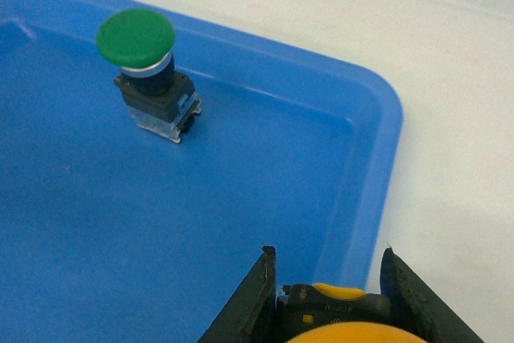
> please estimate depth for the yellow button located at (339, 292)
0.090 m
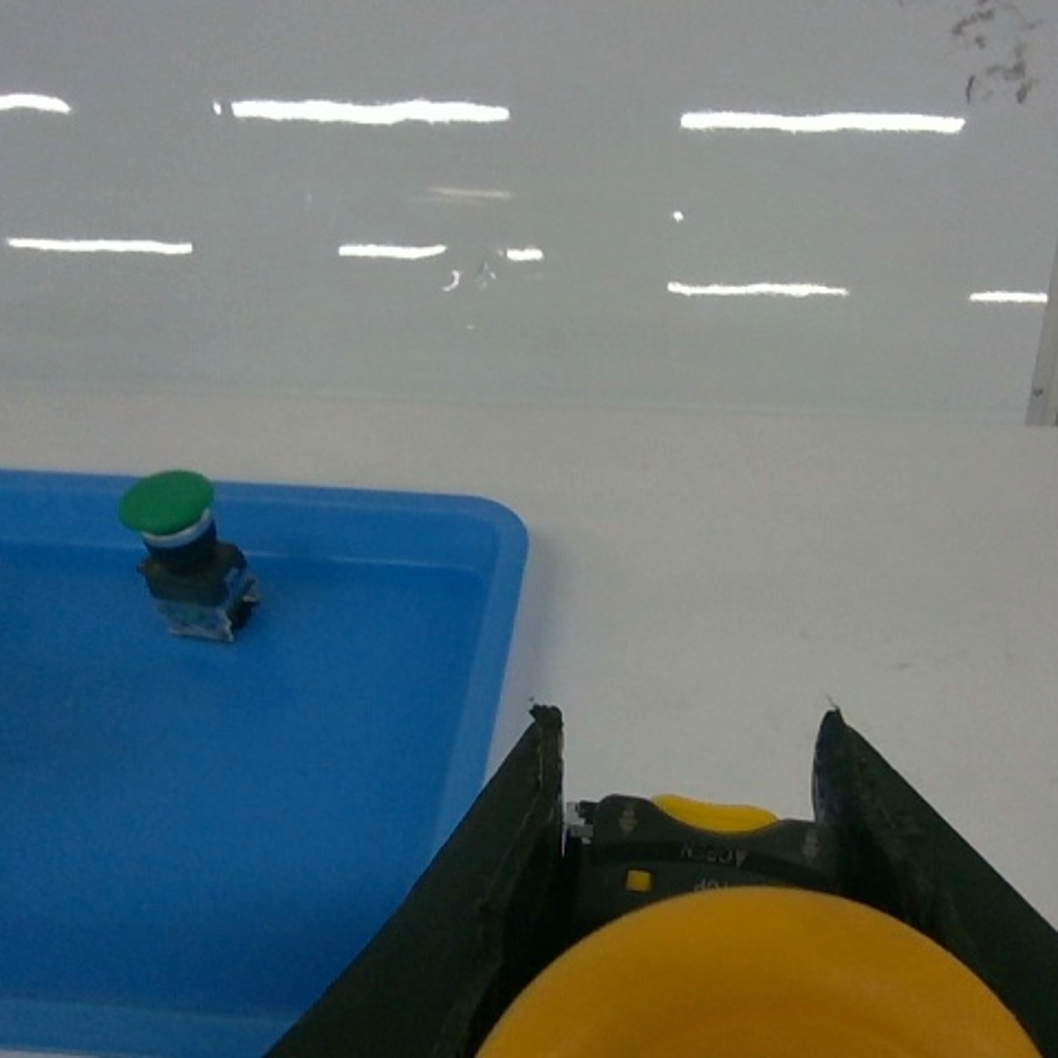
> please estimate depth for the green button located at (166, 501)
0.371 m
